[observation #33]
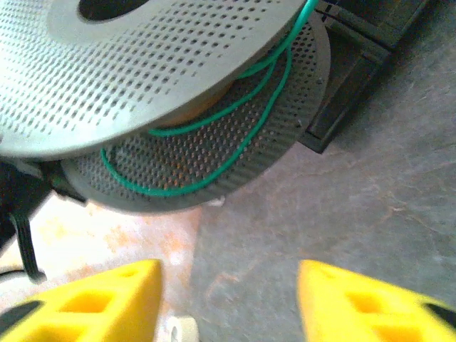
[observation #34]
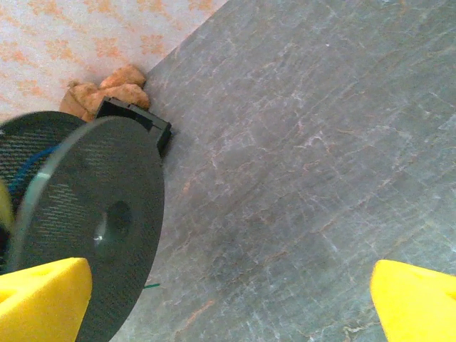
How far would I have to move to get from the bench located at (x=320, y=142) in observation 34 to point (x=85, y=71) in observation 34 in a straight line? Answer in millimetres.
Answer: 564 millimeters
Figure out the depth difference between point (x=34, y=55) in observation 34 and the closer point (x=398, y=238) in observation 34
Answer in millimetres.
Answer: 336 millimeters
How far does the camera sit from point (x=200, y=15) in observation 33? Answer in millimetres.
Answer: 105 millimeters
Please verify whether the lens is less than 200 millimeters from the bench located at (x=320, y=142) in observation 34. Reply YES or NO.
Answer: NO
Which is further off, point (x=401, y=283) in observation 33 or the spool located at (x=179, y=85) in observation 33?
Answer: point (x=401, y=283) in observation 33
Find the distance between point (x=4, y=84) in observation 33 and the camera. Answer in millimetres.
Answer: 128 millimeters
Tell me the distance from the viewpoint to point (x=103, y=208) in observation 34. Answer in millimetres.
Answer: 212 millimeters
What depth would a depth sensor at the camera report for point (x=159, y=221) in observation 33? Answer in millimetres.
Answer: 665 millimeters
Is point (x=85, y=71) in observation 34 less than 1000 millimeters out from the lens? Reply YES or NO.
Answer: YES
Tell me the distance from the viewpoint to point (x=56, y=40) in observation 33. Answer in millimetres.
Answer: 132 millimeters
